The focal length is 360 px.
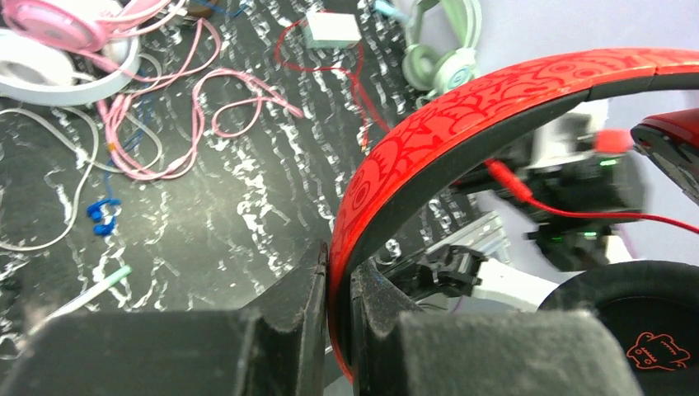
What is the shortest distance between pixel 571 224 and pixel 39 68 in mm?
645

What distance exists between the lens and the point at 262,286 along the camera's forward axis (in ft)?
1.903

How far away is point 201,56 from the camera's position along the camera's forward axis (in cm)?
60.2

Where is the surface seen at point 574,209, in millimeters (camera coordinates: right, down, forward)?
(234, 9, 358)

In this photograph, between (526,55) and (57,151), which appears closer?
(57,151)

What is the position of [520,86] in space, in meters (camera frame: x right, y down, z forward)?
(0.046, -0.030, 0.091)

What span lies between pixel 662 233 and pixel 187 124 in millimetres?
837

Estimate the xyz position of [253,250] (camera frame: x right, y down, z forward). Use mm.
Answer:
(-147, 80, 584)

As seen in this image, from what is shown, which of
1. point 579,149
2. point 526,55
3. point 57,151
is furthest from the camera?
point 526,55

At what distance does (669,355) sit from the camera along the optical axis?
0.486 ft

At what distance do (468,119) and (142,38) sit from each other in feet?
2.074

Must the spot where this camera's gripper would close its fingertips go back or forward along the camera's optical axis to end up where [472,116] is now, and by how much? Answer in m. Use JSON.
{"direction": "back", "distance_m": 0.060}

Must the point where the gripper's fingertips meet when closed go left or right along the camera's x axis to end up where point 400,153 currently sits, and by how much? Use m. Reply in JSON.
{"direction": "right", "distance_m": 0.018}

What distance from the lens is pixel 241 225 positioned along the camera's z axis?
0.582 meters

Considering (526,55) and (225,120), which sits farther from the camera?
(526,55)

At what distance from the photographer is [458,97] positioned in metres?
0.099

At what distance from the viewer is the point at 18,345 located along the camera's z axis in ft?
1.374

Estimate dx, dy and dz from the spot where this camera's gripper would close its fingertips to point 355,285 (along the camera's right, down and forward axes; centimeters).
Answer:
(0.6, 0.4, -5.6)

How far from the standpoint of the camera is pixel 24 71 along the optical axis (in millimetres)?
427

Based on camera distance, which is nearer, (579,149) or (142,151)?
(579,149)

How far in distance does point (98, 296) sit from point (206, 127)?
29.1 cm

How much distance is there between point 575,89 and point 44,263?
57.5 cm

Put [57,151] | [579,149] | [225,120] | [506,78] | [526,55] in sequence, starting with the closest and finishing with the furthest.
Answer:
1. [506,78]
2. [579,149]
3. [57,151]
4. [225,120]
5. [526,55]

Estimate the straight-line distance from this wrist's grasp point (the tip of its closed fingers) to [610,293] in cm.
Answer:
12.4

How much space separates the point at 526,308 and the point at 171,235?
0.578 m

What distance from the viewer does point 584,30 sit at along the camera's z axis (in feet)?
2.065

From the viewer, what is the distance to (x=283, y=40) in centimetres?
69.2
